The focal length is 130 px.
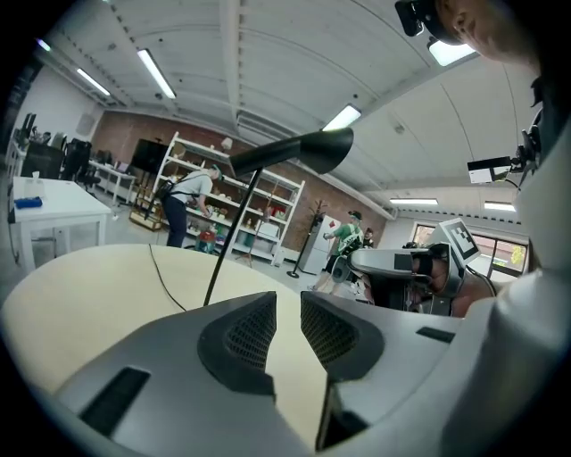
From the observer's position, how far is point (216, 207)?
9.366 ft

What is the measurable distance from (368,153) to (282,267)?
3080 millimetres

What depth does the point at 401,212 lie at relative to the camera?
12.850 ft

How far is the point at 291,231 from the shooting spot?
3.60 meters

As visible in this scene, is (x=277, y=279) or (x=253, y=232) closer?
(x=277, y=279)

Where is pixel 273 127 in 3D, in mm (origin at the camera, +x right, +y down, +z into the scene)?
(-273, -1979, 2244)

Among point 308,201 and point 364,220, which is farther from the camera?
point 364,220

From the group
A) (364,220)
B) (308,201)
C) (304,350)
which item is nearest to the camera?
(304,350)

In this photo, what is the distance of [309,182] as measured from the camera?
11.548 feet

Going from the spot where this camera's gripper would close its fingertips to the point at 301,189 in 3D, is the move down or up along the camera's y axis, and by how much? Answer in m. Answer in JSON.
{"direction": "up", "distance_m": 0.887}

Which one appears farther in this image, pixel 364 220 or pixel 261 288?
pixel 364 220

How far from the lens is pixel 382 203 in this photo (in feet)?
13.41

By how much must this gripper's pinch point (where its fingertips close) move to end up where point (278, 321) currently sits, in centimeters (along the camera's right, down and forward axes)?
(-3.7, 26.2, 28.7)

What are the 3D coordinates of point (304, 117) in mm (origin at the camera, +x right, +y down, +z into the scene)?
(303, -1954, 1947)

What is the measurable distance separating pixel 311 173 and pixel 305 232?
5.371 feet

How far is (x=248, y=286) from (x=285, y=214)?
264.9cm

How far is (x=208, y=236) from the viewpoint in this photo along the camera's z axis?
1.91m

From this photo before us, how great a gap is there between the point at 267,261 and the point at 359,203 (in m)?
3.39

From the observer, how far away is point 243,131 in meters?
2.53

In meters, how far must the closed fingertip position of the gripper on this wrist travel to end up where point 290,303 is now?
0.51

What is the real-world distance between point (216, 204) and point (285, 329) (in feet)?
10.19

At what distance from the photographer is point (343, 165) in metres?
3.06

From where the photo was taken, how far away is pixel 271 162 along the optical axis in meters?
0.26

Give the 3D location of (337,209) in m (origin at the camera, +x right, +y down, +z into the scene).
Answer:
(1.514, -0.572, 3.864)

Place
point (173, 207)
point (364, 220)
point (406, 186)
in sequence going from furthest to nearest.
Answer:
point (364, 220), point (406, 186), point (173, 207)

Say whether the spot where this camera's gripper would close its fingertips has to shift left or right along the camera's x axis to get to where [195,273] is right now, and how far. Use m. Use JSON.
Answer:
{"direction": "left", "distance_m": 0.384}

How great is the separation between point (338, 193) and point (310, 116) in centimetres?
239.4
